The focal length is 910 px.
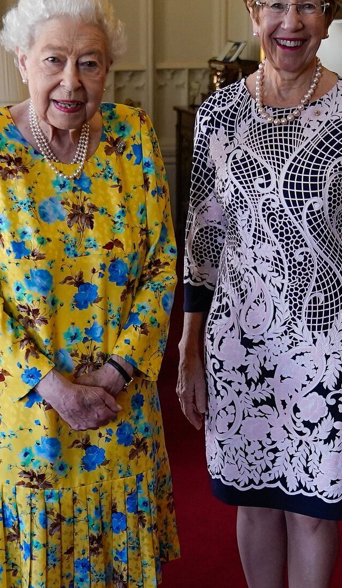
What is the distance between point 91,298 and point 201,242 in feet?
1.32

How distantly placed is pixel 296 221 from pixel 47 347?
0.63 metres

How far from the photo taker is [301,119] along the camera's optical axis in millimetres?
2091

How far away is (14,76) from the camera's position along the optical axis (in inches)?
194

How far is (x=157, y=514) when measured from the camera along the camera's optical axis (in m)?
2.23

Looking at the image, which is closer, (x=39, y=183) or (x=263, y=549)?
(x=39, y=183)

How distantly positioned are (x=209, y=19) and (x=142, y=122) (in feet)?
21.5

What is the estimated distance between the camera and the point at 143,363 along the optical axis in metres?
2.08

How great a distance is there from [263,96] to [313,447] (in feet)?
2.75

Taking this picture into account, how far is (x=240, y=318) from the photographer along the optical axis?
2212 millimetres

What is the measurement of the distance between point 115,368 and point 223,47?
21.8ft

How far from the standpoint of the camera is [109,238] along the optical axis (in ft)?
6.65

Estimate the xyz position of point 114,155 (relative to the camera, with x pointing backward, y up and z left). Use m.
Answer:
(-2.07, 0.31, 0.13)

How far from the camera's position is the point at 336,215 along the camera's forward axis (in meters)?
2.08

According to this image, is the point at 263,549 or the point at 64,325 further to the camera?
the point at 263,549

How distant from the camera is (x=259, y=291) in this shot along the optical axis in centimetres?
216

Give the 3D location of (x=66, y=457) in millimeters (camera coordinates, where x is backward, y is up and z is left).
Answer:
(-2040, -368, 235)

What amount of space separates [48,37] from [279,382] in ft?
3.11

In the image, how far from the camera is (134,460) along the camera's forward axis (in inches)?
83.1

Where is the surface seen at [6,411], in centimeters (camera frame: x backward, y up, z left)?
(-201, -26, 37)
